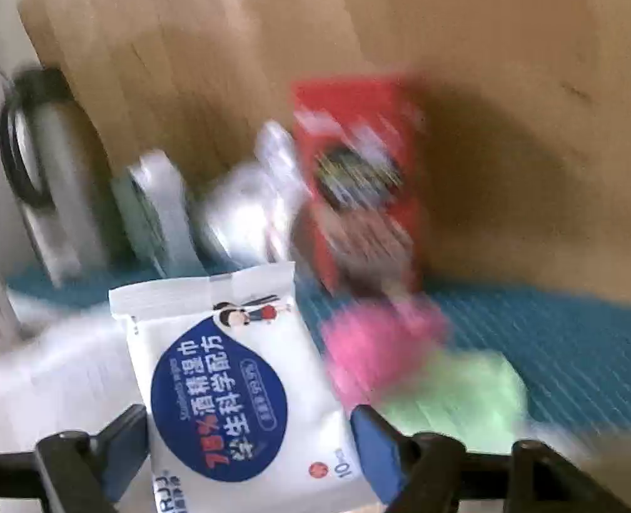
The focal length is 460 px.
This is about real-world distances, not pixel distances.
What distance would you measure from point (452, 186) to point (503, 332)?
164mm

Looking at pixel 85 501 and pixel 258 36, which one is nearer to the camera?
pixel 85 501

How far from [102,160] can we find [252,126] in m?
0.188

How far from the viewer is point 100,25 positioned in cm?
50.6

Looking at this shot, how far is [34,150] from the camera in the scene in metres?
0.437

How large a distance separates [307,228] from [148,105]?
300mm

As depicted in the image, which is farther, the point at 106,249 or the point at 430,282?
the point at 106,249

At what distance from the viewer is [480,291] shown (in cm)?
40.3

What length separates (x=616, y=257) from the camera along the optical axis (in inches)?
15.27

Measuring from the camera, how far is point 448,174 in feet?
1.447

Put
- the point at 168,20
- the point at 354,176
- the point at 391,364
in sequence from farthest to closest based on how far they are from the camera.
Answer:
the point at 168,20, the point at 354,176, the point at 391,364

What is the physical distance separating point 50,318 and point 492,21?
0.542 m

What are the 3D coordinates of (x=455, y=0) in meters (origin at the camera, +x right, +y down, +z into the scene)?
(0.131, -0.227, 0.352)

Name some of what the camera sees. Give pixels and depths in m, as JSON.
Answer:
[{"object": "pink fluffy ball", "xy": [380, 339], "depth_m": 0.286}, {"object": "green cloth", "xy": [455, 395], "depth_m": 0.275}, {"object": "teal mat", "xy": [605, 351], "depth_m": 0.305}]

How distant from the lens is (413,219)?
0.386m

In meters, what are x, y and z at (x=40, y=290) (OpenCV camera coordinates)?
(-0.356, 0.040, 0.523)

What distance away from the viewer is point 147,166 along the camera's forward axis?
0.465 meters

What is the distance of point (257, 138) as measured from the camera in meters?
0.518
